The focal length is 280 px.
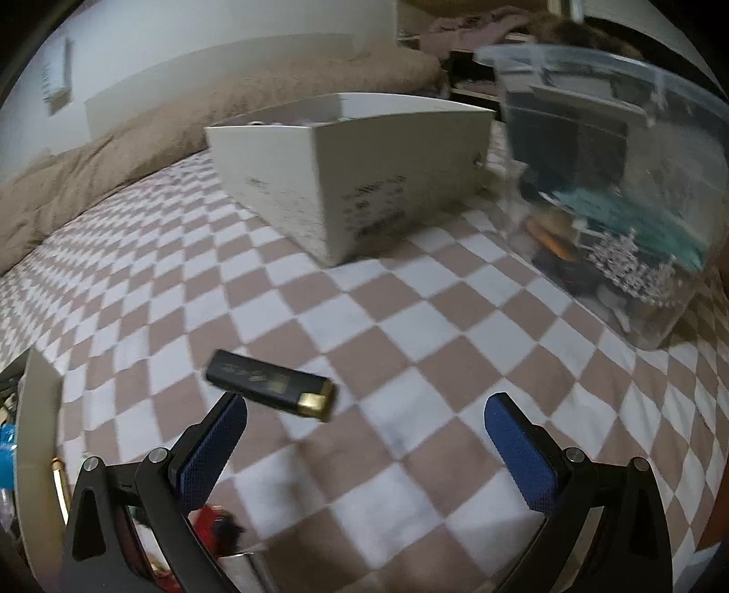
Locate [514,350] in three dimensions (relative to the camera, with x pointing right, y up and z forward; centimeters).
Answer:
(9.2, -2.3, 15.9)

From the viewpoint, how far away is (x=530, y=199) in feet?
0.696

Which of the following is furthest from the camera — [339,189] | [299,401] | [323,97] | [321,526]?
[323,97]

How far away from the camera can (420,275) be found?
0.210 meters

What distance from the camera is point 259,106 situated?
601mm

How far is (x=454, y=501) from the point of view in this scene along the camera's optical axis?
0.103 m

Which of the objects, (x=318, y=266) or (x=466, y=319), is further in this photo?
(x=318, y=266)

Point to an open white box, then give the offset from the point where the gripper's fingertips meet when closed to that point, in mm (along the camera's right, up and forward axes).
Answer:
(355,163), offset (-10, 143, 51)

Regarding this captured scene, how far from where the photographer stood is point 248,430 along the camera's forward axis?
0.132 meters

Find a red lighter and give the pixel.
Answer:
[209, 523]

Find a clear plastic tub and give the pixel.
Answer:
[615,182]

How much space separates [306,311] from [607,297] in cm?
24.6

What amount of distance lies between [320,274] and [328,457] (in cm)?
13.9

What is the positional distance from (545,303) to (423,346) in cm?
11.1

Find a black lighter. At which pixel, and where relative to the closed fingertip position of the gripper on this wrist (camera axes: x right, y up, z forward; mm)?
[272,385], offset (-51, -2, 11)

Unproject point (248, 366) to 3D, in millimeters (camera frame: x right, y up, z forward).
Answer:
(-68, -30, 150)

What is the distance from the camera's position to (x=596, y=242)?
6.54 inches

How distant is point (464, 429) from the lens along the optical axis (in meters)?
0.128

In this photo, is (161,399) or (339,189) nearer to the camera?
(161,399)

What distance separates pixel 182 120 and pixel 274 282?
30.74 inches

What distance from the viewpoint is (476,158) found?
280 millimetres
